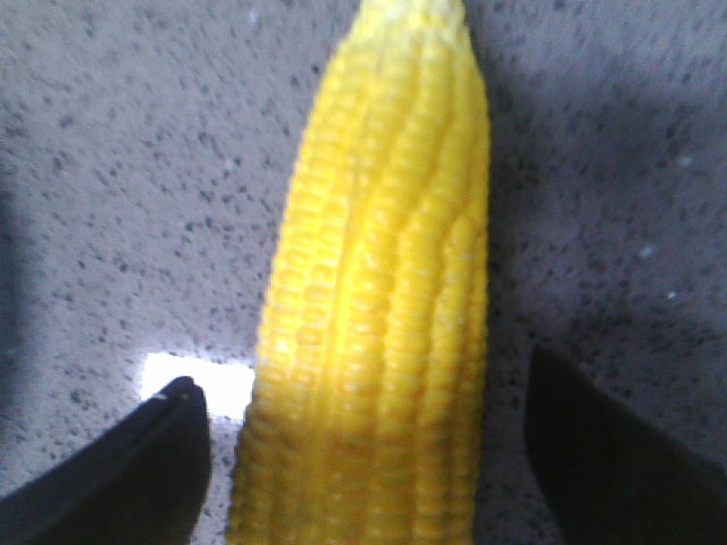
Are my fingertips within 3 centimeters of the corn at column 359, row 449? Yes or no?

Yes

